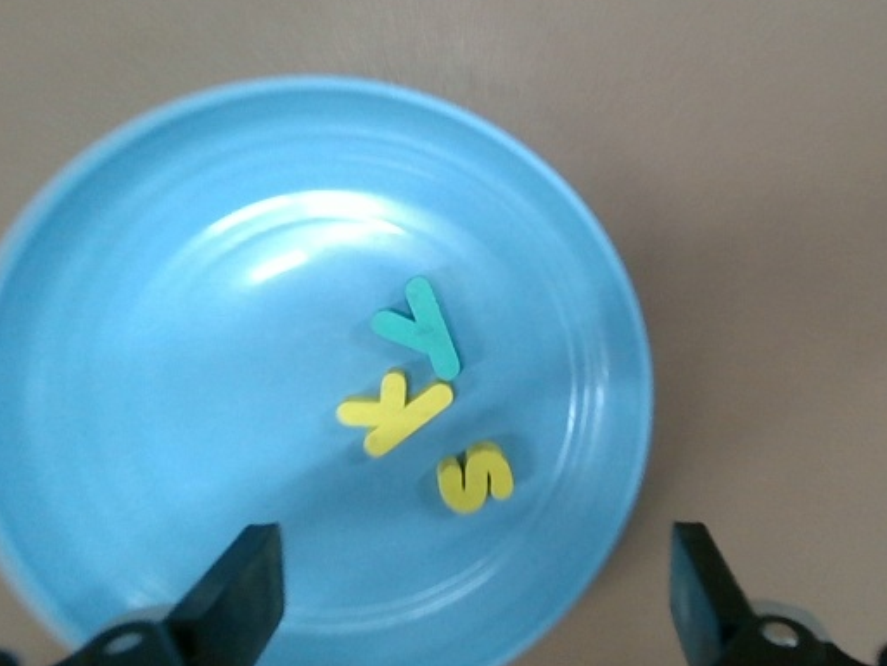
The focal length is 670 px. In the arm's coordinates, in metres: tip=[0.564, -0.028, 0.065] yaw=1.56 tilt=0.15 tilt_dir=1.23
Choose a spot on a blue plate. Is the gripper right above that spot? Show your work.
Blue plate: pixel (172, 339)
Where the gripper would land: (464, 449)
Offset right in the image: about -0.089 m
Offset up in the image: about 0.041 m
Image right, in the arm's axes = (cos(yaw), sin(yaw)) = (cos(1.56), sin(1.56)) = (0.011, 1.000)
Image up, in the arm's axes = (-sin(yaw), cos(yaw)) = (-1.000, 0.011)
Move = offset right * image right + offset up * image up = -0.089 * (0.011, 1.000) + 0.041 * (-1.000, 0.011) = (-0.042, -0.089) m
New position = tip + move = (0.564, -0.028) + (-0.042, -0.089) = (0.522, -0.117) m
Distance to move = sqrt((-0.042)^2 + (-0.089)^2) = 0.098 m
Lined up (within 0.02 m)? 0.098 >= 0.02, so no
